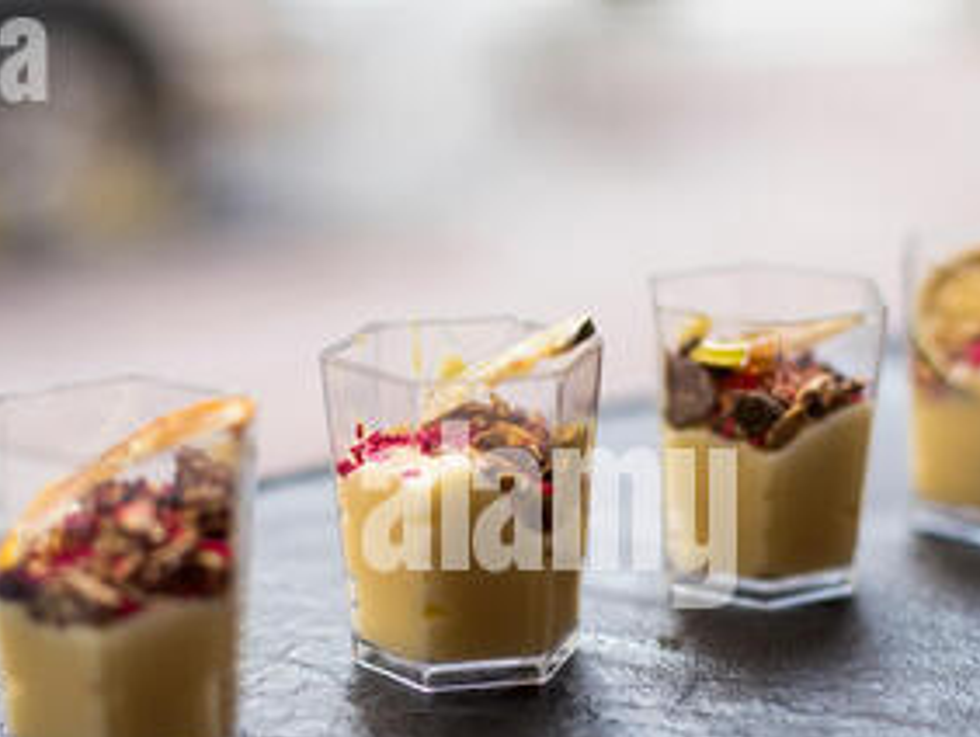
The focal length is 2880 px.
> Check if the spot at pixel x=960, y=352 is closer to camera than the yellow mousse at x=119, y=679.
no
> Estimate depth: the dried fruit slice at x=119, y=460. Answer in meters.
It's 0.507 meters away.
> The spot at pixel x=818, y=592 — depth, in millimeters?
Roughly 605 millimeters from the viewpoint.
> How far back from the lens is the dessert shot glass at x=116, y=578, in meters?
Roughly 0.500 meters from the viewpoint.
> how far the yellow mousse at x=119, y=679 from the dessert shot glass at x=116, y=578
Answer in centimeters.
About 1.8 centimeters, straight-line.
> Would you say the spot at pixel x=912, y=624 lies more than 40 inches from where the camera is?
no
